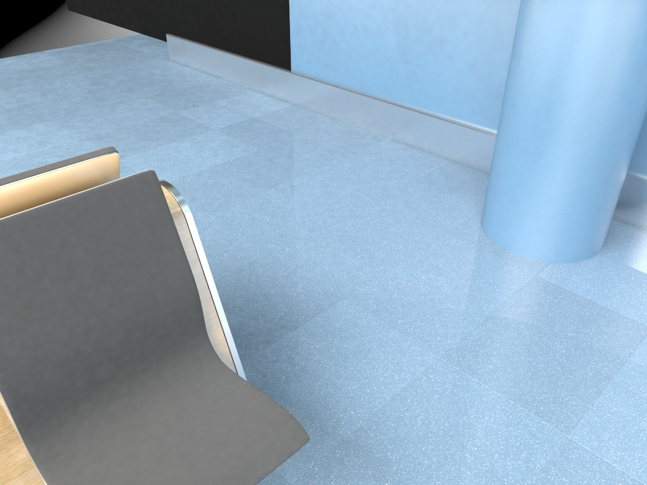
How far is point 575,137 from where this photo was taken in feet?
7.46

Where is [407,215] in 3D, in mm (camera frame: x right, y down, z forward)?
(444, -146, 2971)

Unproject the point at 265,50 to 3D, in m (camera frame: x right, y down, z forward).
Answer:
(-0.52, -1.72, 5.02)

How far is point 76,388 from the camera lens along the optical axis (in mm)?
1294

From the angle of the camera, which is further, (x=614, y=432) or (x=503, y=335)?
(x=503, y=335)

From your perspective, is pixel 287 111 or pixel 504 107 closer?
pixel 504 107

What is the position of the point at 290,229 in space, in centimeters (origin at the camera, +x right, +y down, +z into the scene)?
(-17, -7, 284)

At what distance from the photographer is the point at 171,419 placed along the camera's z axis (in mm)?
1361

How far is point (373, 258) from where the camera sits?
2627mm

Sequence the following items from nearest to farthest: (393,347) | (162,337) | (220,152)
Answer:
(162,337)
(393,347)
(220,152)

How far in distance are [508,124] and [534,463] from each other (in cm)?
143

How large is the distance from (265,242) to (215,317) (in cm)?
117

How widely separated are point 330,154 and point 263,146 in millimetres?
457

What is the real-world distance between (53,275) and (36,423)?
1.10ft

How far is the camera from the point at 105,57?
562cm

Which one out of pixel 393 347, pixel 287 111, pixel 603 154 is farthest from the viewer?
pixel 287 111

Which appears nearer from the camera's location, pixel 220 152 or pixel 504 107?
pixel 504 107

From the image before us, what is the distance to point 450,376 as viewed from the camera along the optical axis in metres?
2.00

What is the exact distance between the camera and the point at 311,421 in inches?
72.2

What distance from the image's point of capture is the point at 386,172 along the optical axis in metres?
3.40

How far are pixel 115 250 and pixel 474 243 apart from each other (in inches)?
74.0

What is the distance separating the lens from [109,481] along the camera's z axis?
1211mm

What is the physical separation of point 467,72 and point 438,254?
1248 mm
